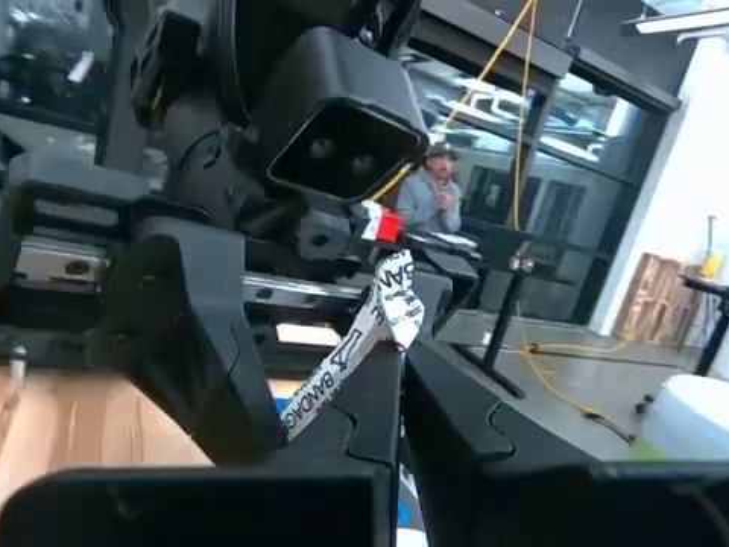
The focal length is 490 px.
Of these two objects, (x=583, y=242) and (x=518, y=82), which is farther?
(x=583, y=242)

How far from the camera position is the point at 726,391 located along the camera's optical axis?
268mm

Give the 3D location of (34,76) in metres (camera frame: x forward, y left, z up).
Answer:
(2.505, 1.722, 1.024)

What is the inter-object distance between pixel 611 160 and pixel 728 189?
1025 millimetres

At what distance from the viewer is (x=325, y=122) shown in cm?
15.9

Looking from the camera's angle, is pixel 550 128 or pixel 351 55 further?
pixel 550 128

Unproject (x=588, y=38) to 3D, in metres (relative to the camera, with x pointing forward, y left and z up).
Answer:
(4.029, -1.842, 1.931)

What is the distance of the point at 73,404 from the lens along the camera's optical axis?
1.448 ft

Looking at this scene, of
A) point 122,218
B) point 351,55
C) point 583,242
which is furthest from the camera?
point 583,242

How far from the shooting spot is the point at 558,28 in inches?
154.16

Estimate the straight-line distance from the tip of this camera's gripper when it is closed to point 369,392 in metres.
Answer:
0.03

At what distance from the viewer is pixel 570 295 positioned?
16.272 feet

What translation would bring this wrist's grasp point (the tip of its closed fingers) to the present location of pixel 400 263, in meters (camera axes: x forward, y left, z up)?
(0.007, 0.001, 0.021)

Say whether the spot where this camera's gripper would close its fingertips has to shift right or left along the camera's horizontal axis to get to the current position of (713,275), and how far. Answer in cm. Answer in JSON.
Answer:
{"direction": "right", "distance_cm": 233.6}

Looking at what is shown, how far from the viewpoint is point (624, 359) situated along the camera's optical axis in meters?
4.63

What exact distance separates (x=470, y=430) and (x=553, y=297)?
5.19m

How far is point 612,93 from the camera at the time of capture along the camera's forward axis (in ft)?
14.52

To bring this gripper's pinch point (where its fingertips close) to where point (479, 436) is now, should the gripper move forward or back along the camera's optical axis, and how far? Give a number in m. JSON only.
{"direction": "back", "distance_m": 0.046}

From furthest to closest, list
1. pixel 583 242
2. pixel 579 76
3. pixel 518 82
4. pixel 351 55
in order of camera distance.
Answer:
pixel 583 242 → pixel 579 76 → pixel 518 82 → pixel 351 55

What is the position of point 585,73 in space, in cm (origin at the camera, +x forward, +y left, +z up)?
(423.3, -190.6, 172.4)

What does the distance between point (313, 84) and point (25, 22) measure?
10.161 feet

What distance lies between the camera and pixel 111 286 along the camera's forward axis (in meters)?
0.14

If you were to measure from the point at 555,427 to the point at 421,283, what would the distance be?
2924 mm

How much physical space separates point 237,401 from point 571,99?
4854 mm

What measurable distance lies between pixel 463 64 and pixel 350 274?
12.747ft

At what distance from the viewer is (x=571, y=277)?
488.9cm

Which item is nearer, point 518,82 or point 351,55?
point 351,55
